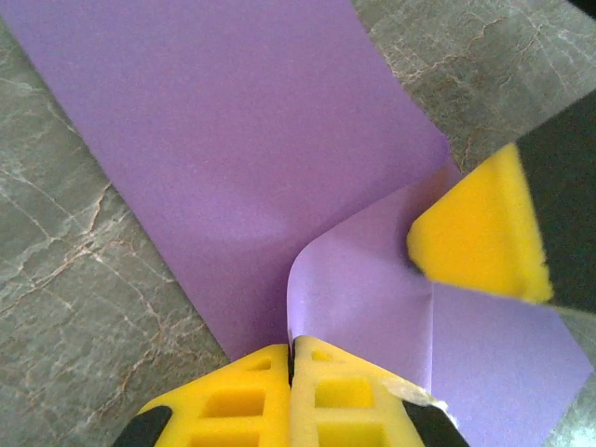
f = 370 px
how far is the point at <16, 189> from the point at <335, 58> in real life
Report lengths in centimetres. Roughly is fine.
Answer: 10 centimeters.
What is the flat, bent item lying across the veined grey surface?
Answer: A purple sheet of paper
So how far is the sheet at <233, 141> from the point at <219, 343> in centimetres? Roughly is fine.
Answer: 5 centimeters.
What's the z-distance of the point at <16, 189> from the camera in centimetres? Roughly is fine.
Answer: 9 centimeters.
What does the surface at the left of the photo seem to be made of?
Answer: It looks like grey stone with veins, or something made to look like it.
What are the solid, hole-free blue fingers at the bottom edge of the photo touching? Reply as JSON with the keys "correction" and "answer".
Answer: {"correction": "The fingers at the bottom edge are yellow and have openings in them, not solid blue.", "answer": "They are at a fold of the sheet."}
How far is the point at <450, 356> from the point at <260, 166> in centimetres? Roughly is fine.
Answer: 8 centimeters.
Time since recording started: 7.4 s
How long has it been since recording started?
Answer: 7.4 s
